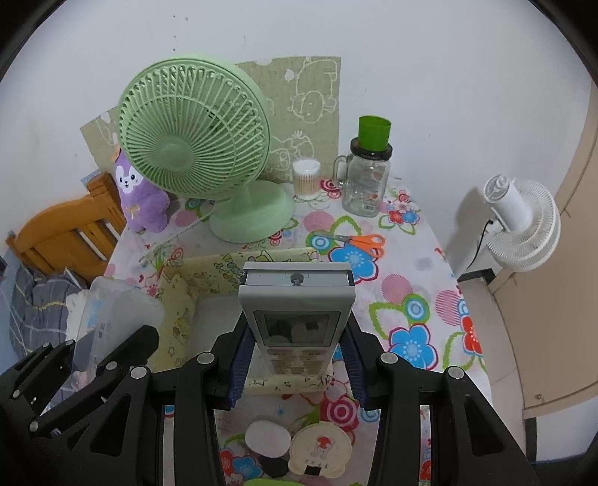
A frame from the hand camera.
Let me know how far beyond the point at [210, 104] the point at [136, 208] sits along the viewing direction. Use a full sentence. Subtracting the depth of the point at [210, 104] from that of the point at [136, 208] gives 21.7 cm.
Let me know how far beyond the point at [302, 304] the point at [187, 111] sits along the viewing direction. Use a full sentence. Subtracting the depth of the point at [302, 304] from that of the point at [187, 111] gives 9.1 cm.
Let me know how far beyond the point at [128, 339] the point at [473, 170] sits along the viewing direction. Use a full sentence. Subtracting the depth of the point at [128, 339] from that of the point at [473, 170] gives 39.8 cm.
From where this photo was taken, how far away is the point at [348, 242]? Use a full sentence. Seen from the camera, the point at [348, 242] lies at a depth of 39.6 cm.
